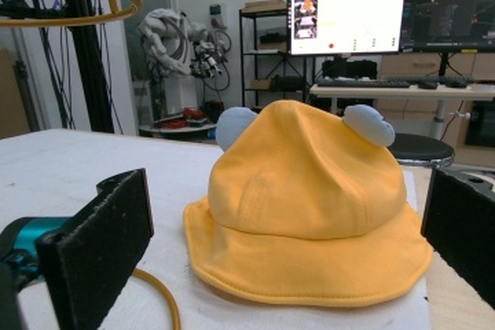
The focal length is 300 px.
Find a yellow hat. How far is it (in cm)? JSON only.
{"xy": [307, 206], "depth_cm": 20.8}
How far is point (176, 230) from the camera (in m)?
0.285
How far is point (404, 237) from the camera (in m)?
0.230
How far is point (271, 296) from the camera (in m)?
0.193
